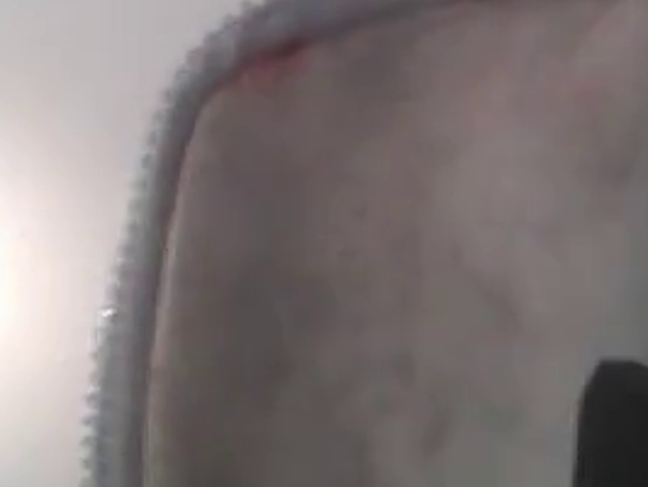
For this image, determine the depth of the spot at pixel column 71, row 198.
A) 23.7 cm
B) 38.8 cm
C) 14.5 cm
B) 38.8 cm
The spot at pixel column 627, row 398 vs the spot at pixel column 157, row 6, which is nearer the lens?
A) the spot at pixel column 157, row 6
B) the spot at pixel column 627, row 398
B) the spot at pixel column 627, row 398
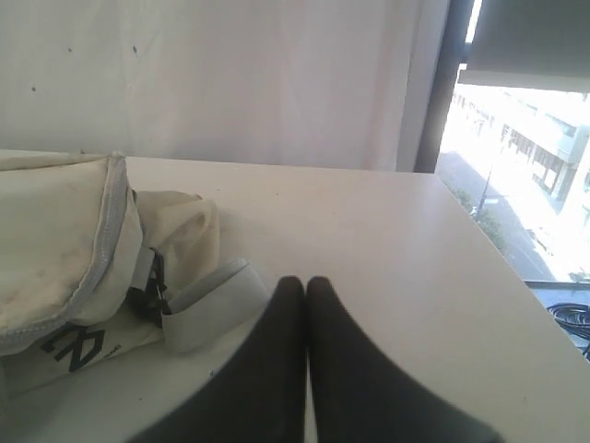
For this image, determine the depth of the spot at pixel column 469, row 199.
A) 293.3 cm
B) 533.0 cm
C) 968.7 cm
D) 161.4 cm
D) 161.4 cm
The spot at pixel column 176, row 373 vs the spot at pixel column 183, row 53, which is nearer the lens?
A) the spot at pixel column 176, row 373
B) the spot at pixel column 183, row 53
A) the spot at pixel column 176, row 373
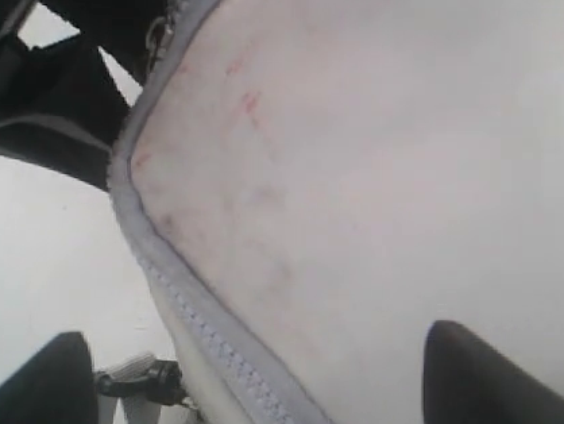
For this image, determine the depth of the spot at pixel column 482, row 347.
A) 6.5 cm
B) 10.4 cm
B) 10.4 cm
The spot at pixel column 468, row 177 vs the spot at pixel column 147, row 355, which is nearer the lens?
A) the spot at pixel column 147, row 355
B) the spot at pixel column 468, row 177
B) the spot at pixel column 468, row 177
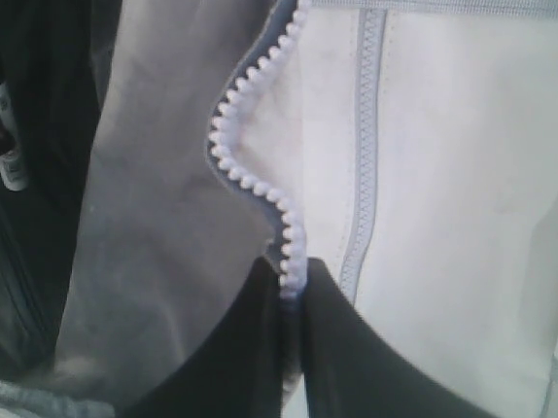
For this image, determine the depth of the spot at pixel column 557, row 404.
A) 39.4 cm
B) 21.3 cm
B) 21.3 cm
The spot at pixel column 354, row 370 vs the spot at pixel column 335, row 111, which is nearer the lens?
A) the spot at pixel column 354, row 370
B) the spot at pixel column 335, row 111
A) the spot at pixel column 354, row 370
